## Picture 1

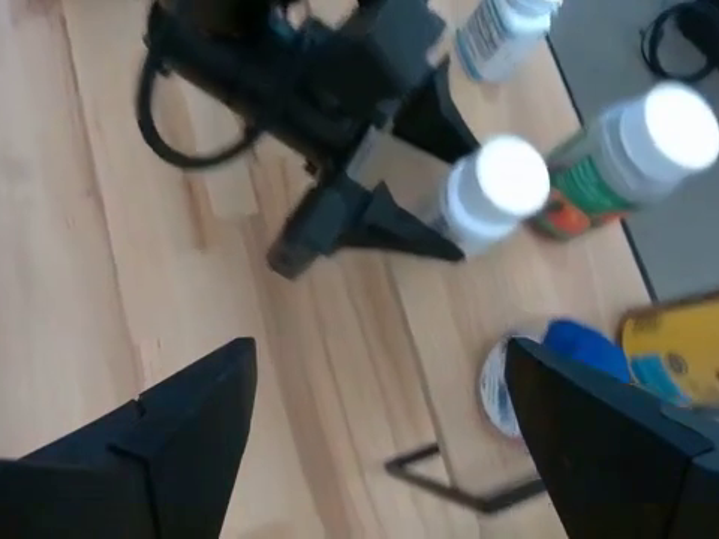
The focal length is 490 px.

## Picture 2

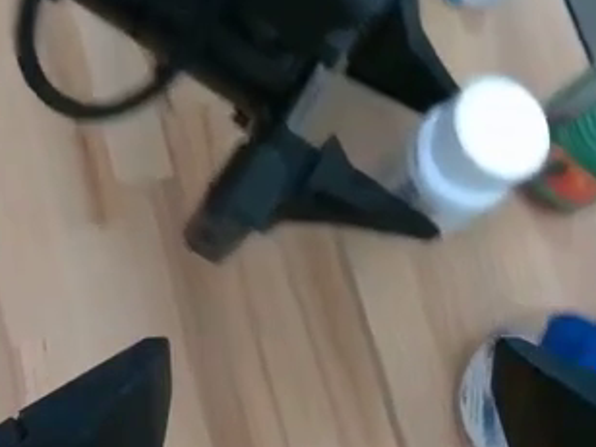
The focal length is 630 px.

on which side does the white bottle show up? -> right
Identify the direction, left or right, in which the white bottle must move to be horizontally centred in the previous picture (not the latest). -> left
